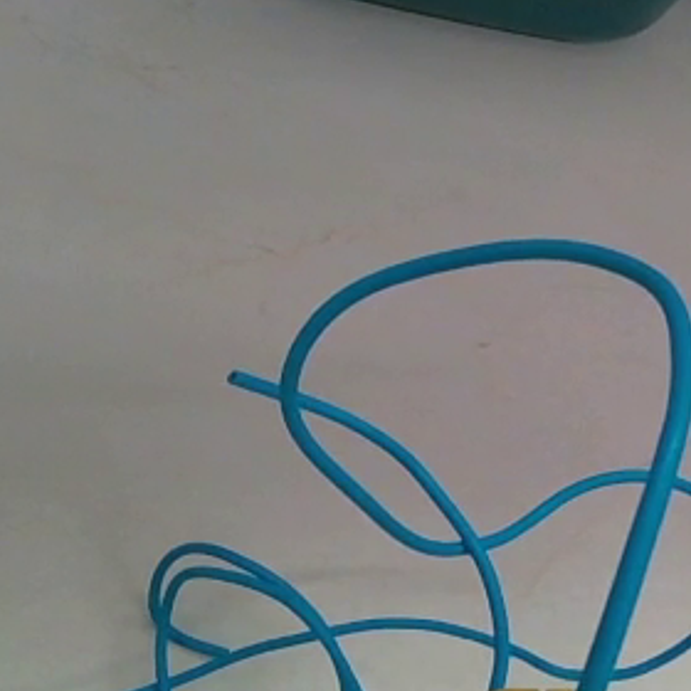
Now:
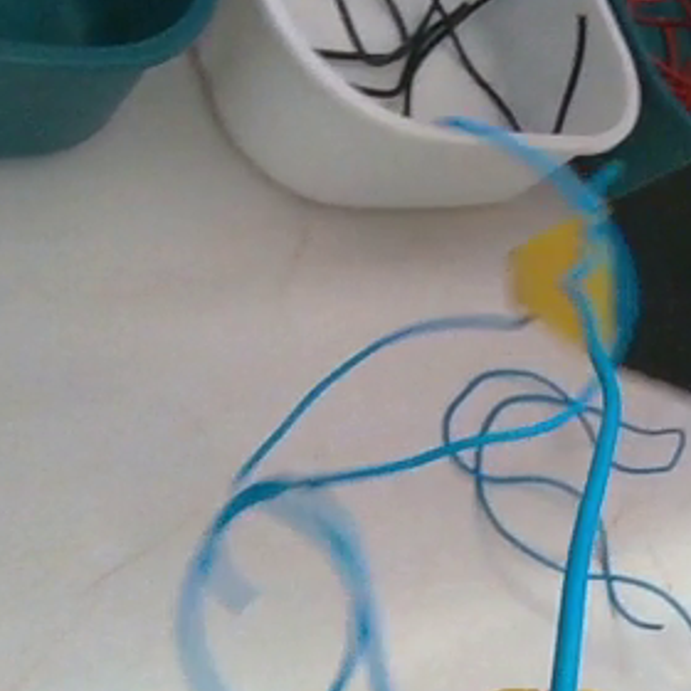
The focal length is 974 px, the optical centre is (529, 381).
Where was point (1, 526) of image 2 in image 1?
[539, 396]
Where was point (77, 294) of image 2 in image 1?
[616, 184]
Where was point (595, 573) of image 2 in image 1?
out of view
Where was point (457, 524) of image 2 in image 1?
out of view
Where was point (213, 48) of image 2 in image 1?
out of view
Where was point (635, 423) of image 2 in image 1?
out of view
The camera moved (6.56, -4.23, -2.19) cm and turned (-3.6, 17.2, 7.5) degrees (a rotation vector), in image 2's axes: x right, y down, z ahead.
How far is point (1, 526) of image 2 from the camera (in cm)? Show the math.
Same point in image 1: (539, 396)
Lens distortion: small
Corrected for the turn = (539, 396) rotated by (3.6, -17.2, -7.5) degrees = (237, 352)
Shift in x = 237 - 1 = 236 px
Pixels from centre = 237 - 529 = -292 px
Depth = (focal length * move right - pixels from centre * move ahead) / shift = (974 * 6.56 - (-292) * (-2.19)) / 236 = (6389.44 - 639.48) / 236 = 5749.96 / 236 = 24.4 cm
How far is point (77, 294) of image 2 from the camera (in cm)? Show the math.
Same point in image 1: (616, 184)
Lens distortion: small
Corrected for the turn = (616, 184) rotated by (3.6, -17.2, -7.5) degrees = (288, 123)
Shift in x = 288 - 77 = 211 px
Pixels from centre = 288 - 529 = -241 px
Depth = (focal length * move right - pixels from centre * move ahead) / shift = (974 * 6.56 - (-241) * (-2.19)) / 211 = (6389.44 - 527.79) / 211 = 5861.65 / 211 = 27.8 cm
